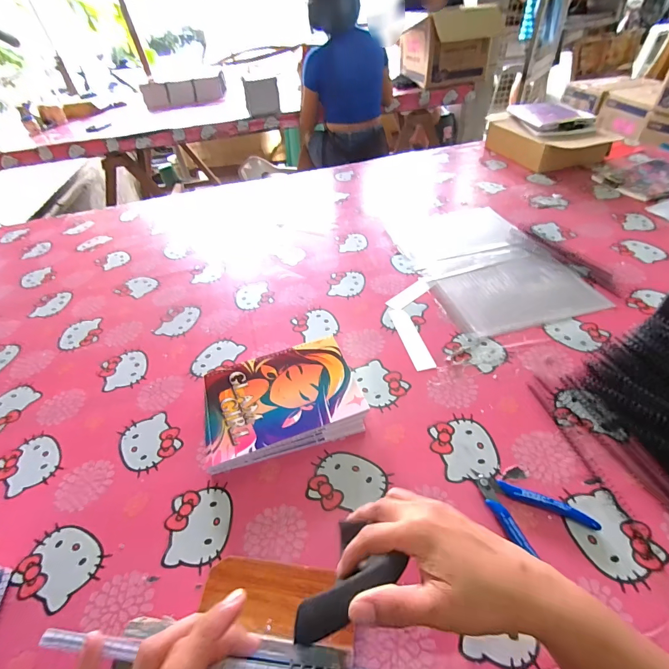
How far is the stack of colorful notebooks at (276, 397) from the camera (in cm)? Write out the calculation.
Endpoints: (204, 437), (362, 391)
Physical size ~ 22.7 cm
Apparent size = sqrt((362 - 204)**2 + (437 - 391)**2) = 165 px
Focal length ~ 350 px
Depth = focal length * physical size / apparent size = 350 * 22.7 / 165 = 48.2 cm
